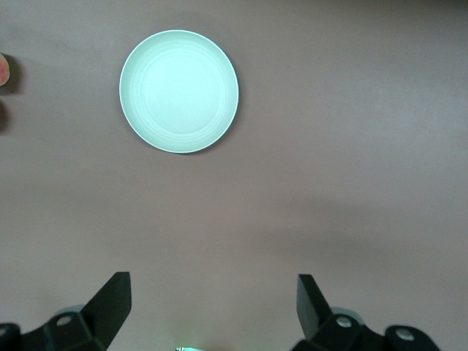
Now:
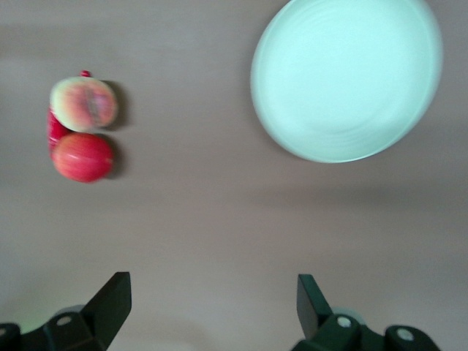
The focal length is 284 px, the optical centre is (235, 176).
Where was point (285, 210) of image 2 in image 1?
[135, 184]
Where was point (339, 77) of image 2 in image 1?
[182, 94]
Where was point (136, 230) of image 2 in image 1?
[7, 183]
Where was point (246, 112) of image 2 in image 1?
[115, 104]
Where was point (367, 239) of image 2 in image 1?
[193, 217]
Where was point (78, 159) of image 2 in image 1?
out of view
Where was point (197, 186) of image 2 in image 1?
[69, 153]
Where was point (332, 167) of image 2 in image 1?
[172, 157]
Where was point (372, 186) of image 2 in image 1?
[199, 176]
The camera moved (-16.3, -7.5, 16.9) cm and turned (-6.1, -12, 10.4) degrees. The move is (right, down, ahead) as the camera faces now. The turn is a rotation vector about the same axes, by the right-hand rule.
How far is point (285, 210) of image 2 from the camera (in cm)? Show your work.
Same point in image 1: (135, 184)
Lens distortion: small
With the camera's turn undone = (135, 184) rotated by (6.1, 12, -10.4) degrees = (198, 166)
Parallax in x = 198 - 285 = -87 px
Pixels from centre = 198 - 235 = -37 px
Depth = (focal length · move right - pixels from centre · move ahead) / parallax = (284 · (-16.3) - (-37) · 16.9) / (-87) = (-4629.2 - (-625.3)) / (-87) = -4003.9 / (-87) = 46.0 cm
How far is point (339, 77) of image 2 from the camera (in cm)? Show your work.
Same point in image 1: (182, 94)
Lens distortion: small
With the camera's turn undone = (182, 94) rotated by (6.1, 12, -10.4) degrees = (224, 68)
Parallax in x = 224 - 339 = -115 px
Pixels from centre = 224 - 235 = -11 px
Depth = (focal length · move right - pixels from centre · move ahead) / parallax = (284 · (-16.3) - (-11) · 16.9) / (-115) = (-4629.2 - (-185.9)) / (-115) = -4443.3 / (-115) = 38.6 cm
